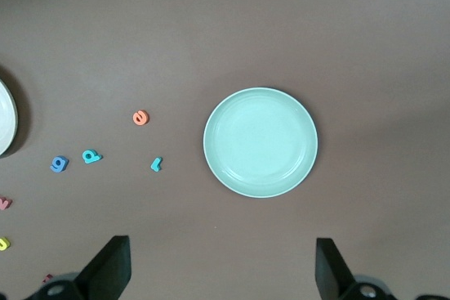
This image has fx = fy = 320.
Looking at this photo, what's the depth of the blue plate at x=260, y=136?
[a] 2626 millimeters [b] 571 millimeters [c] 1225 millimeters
b
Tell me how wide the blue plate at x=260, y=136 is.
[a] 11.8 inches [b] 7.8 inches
b
